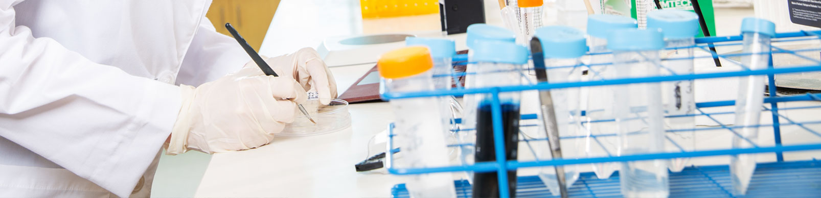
<question>What's the latex glove @ (x=234, y=112)'s width? Reply in plain English.</question>
<answer>Maybe 0.083 m.</answer>
<question>From where this photo was taken, how far away is the petri dish? Reply in plain English.</question>
<answer>0.806 m, roughly.</answer>
<question>Please work out how wide the black pen is. Reply in plain English.</question>
<answer>About 0.008 m across.</answer>
<question>Need the farther of the plastic centrifuge tube @ (x=601, y=93) and the latex glove @ (x=234, y=112) from the camera. Reply in plain English.</question>
<answer>The more distant is the latex glove.</answer>
<question>How long is the petri dish physically? Reply in plain English.</question>
<answer>Roughly 0.085 m at its longest.</answer>
